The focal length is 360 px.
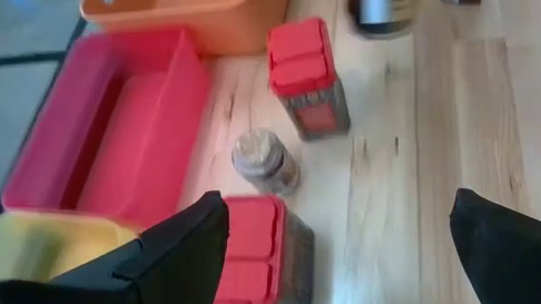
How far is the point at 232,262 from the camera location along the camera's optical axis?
0.719ft

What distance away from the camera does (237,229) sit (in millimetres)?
226

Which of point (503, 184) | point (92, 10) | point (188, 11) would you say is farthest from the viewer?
point (92, 10)

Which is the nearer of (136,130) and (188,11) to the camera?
(188,11)

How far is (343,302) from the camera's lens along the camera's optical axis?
261mm

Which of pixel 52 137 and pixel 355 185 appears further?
pixel 52 137

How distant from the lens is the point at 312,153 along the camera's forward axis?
320 mm

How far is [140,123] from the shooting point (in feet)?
1.328

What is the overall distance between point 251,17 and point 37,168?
0.776ft

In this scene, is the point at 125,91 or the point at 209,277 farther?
the point at 125,91

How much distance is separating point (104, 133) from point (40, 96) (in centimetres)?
178.8

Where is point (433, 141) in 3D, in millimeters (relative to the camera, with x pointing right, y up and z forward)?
(135, 8, 286)

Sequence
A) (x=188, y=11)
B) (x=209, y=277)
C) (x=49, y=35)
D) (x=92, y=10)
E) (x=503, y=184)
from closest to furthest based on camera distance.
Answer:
(x=209, y=277), (x=503, y=184), (x=188, y=11), (x=92, y=10), (x=49, y=35)

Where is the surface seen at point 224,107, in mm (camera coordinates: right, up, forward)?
(-46, 46, 376)

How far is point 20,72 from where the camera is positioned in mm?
2042

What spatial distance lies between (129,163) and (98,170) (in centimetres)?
3.5

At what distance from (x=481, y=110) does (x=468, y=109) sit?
1.0 cm

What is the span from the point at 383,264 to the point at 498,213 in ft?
0.643

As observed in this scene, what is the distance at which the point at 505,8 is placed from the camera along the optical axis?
313mm

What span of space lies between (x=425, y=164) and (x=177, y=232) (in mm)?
249

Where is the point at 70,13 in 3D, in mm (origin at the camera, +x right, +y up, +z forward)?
(-1129, 786, 2145)

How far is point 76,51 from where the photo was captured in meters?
0.383

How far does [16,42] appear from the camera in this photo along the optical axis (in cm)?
219.2
